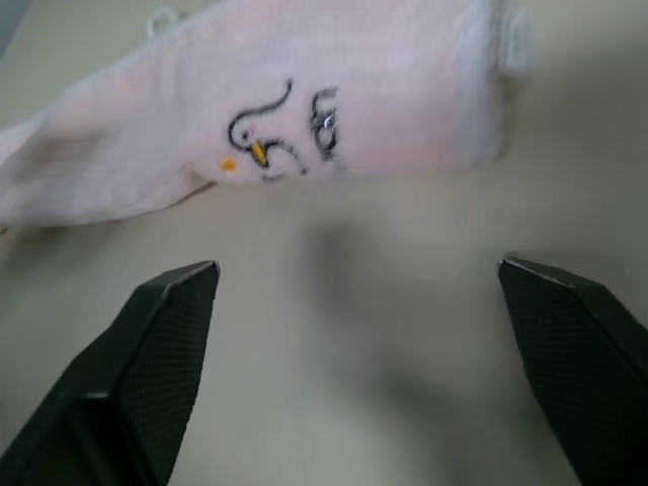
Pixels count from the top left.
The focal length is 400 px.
Can you tell me which is farther away, point (x=538, y=276) or point (x=328, y=90)?
Answer: point (x=328, y=90)
Report the depth value at point (x=401, y=380).
Answer: ~10.2cm
Is point (x=427, y=192) more in the foreground than point (x=178, y=405)? (yes/no)
Answer: no
Of point (x=273, y=214) and point (x=392, y=353), which is a longer way from the camera?
Answer: point (x=273, y=214)
Distance between point (x=328, y=90) and point (x=273, y=214) please
Answer: ~4.6cm
What's the distance between point (x=427, y=192) and point (x=401, y=380)?
Answer: ~5.1cm
